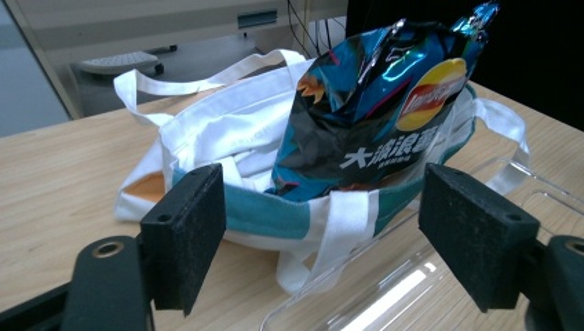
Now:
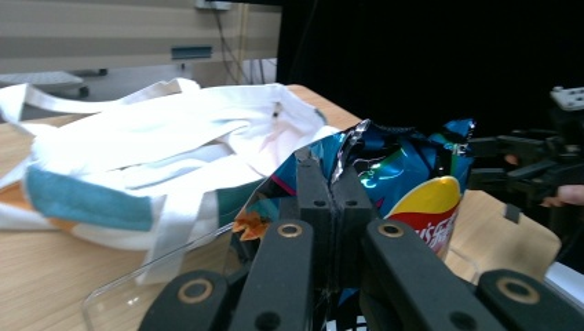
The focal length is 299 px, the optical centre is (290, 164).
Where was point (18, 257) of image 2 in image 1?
hidden
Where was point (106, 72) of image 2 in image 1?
[176, 48]
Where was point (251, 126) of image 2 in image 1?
hidden
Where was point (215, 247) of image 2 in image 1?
hidden
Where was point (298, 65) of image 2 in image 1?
[370, 21]
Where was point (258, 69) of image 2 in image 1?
[324, 30]
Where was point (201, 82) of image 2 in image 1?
[265, 49]
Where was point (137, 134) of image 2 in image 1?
[244, 116]
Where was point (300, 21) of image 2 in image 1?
out of view
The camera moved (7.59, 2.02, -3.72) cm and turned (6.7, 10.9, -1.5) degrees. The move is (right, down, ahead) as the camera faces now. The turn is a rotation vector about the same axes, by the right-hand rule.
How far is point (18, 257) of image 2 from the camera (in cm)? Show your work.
Same point in image 1: hidden, so can't triangulate
Estimated depth ≈ 26.9 cm
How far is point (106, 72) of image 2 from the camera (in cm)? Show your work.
Same point in image 1: (176, 48)
Lens distortion: small
Without the rotation = (176, 48) rotated by (-6.7, -10.9, 1.5) degrees = (114, 74)
Shift in x = 114 - 106 = 8 px, too small to triangulate
Estimated depth ≈ 192.3 cm
